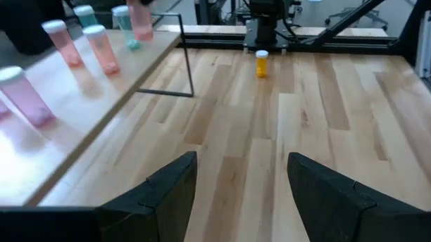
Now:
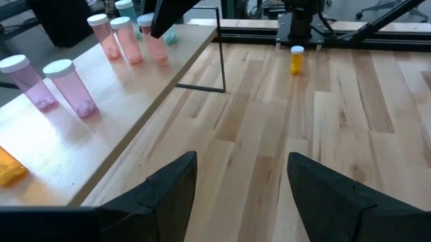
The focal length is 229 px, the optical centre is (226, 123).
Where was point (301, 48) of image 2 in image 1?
[265, 53]
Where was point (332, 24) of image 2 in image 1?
[296, 29]
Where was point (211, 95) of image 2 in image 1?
[179, 100]
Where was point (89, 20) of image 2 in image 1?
[44, 26]
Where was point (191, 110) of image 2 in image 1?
[159, 115]
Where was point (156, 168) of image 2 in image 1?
[123, 175]
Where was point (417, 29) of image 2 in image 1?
[371, 34]
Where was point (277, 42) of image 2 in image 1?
[245, 47]
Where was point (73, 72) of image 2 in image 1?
[24, 80]
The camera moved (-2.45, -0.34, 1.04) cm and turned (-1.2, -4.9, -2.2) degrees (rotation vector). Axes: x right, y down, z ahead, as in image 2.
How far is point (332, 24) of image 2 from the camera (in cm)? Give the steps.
Match in image 1: (296, 29)
Lens distortion: small
Corrected for the turn = (296, 29) rotated by (1.2, 4.9, 2.2) degrees = (323, 24)
Shift in x = 323 - 332 = -9 px, too small to triangulate
Estimated depth ≈ 68.4 cm
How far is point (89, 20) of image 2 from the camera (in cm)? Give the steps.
Match in image 1: (44, 26)
Lens distortion: small
Corrected for the turn = (44, 26) rotated by (1.2, 4.9, 2.2) degrees = (76, 20)
Shift in x = 76 - 89 = -13 px
Pixels from centre = 76 - 226 = -150 px
Depth = (focal length * move right - pixels from centre * move ahead) / shift = (229 * (-2.45) - (-150) * 1.04) / (-13) = (-561.05 - (-156)) / (-13) = -405.05 / (-13) = 31.2 cm
